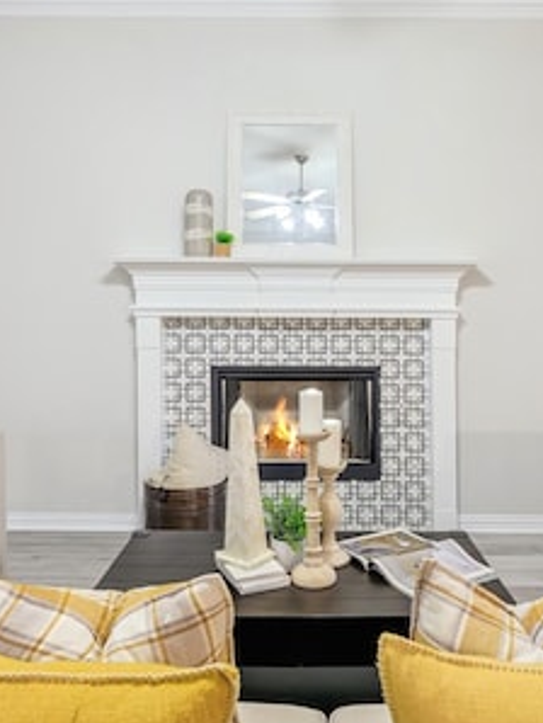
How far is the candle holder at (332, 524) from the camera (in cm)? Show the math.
Edges: (324, 468), (337, 569)
Actual size ≈ 26.6 cm
Size in pixels = sqrt((337 - 324)^2 + (569 - 468)^2) = 102 px
Focal length ≈ 820 px
Distance from the camera = focal length * actual size / size in pixels = 820 * 26.6 / 102 = 213.8 cm
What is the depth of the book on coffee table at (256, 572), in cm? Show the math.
Edges: (218, 571), (289, 575)
Actual size ≈ 18.8 cm
Size in pixels = sqrt((289 - 218)^2 + (575 - 571)^2) = 71 px
Distance from the camera = focal length * actual size / size in pixels = 820 * 18.8 / 71 = 217.1 cm
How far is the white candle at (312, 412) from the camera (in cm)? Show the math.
Edges: (311, 387), (310, 437)
Actual size ≈ 12.2 cm
Size in pixels = sqrt((311 - 310)^2 + (437 - 387)^2) = 50 px
Distance from the camera = focal length * actual size / size in pixels = 820 * 12.2 / 50 = 200.1 cm
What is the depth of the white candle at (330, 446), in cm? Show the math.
Edges: (330, 418), (330, 472)
Actual size ≈ 13.6 cm
Size in pixels = 472 - 418 = 54 px
Distance from the camera = focal length * actual size / size in pixels = 820 * 13.6 / 54 = 206.5 cm
